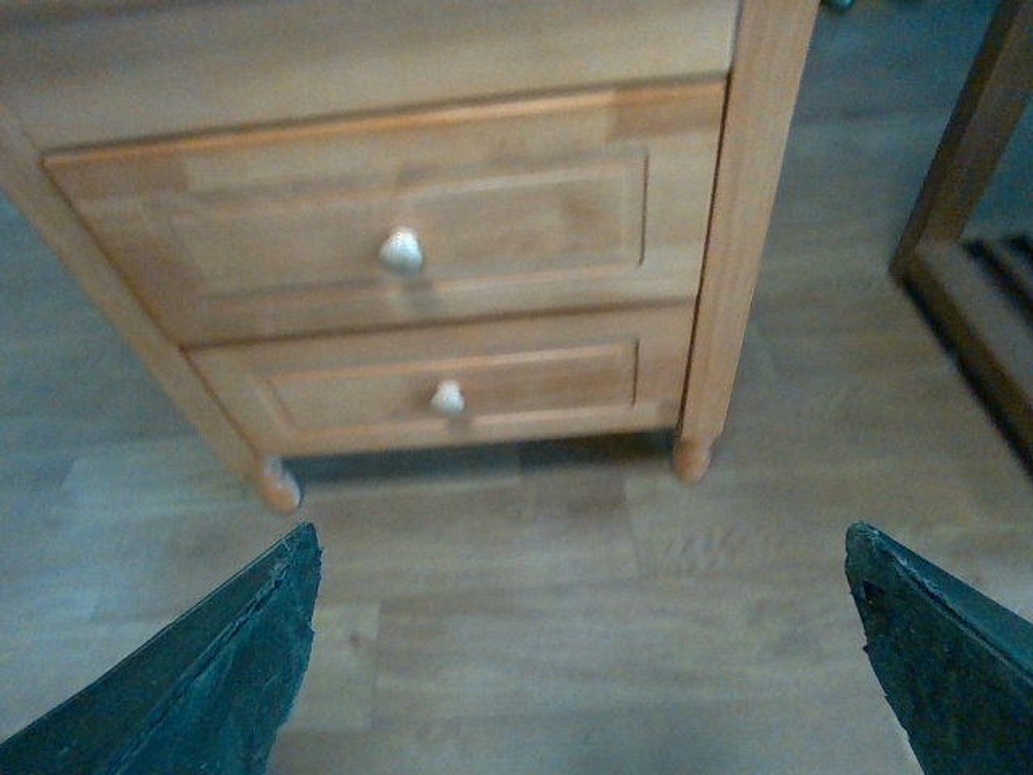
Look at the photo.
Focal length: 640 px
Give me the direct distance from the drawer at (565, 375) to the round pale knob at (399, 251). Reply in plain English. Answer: My estimate is 177 millimetres.
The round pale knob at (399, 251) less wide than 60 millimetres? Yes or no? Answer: Yes.
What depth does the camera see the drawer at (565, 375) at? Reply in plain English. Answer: Depth: 509 millimetres.
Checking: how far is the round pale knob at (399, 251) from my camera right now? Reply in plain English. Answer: Maybe 390 millimetres.
